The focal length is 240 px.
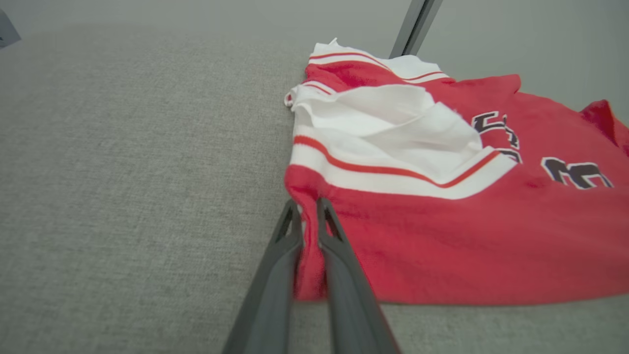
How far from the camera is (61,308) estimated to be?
0.280ft

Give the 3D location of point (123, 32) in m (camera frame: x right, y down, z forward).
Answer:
(-0.199, -0.163, 0.235)

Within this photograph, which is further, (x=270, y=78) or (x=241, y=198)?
(x=270, y=78)

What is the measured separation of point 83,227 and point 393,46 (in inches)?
25.65

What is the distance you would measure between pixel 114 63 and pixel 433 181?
26.2 cm

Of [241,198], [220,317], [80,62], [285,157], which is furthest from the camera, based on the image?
[80,62]

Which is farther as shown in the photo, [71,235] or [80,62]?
[80,62]

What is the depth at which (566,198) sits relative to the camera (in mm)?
141

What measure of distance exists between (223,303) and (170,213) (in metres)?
0.05

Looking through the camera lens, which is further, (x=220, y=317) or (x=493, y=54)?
(x=493, y=54)

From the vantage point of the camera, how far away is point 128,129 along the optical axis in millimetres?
143

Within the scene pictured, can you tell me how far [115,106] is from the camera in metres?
0.15

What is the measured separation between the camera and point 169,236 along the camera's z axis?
108 millimetres

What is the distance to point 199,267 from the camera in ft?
0.33

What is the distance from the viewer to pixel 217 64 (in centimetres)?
21.0

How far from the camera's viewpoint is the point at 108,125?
14.3 cm

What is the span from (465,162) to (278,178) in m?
0.11

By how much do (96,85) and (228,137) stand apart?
0.12m

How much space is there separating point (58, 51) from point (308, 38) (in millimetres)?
466

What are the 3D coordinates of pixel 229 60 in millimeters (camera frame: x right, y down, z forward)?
(-80, -120, 219)

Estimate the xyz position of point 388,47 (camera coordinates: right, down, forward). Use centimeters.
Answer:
(17.7, -33.8, 56.3)

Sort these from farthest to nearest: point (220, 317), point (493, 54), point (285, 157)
point (493, 54), point (285, 157), point (220, 317)

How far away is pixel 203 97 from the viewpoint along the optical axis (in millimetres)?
174
